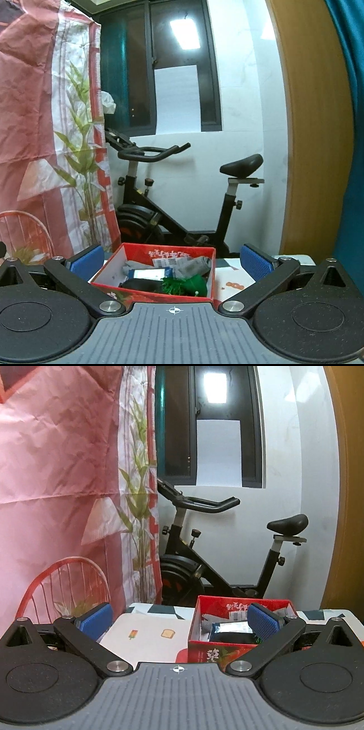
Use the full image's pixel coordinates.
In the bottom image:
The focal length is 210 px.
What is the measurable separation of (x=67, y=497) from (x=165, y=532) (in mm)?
791

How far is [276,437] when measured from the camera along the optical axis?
1176mm

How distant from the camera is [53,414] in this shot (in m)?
0.317

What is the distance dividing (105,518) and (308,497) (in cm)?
118.1

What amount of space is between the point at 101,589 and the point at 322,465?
119.2 cm

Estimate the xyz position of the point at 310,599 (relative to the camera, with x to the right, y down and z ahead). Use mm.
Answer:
(744, 290, 1022)

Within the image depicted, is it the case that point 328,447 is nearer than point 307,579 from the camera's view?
Yes

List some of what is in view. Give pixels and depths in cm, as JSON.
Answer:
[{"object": "red box", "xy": [219, 654], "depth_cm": 43.3}, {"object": "exercise bike", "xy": [200, 564], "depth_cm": 121.2}, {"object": "tabletop", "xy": [152, 635], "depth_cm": 63.9}, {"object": "pink printed curtain", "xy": [43, 478], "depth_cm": 33.8}]

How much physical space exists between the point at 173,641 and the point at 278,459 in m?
1.271

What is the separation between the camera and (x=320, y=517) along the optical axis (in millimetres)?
965

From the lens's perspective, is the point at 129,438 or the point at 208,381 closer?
the point at 129,438

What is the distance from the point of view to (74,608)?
46.3 centimetres

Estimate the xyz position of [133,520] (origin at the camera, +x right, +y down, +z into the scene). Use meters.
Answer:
(-0.191, -0.110, 0.812)

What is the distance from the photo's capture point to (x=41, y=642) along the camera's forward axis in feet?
0.208

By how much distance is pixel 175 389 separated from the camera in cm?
138.8

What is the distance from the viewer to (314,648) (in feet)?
0.199

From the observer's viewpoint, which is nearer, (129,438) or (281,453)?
(129,438)

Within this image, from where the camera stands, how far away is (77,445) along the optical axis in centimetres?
42.6
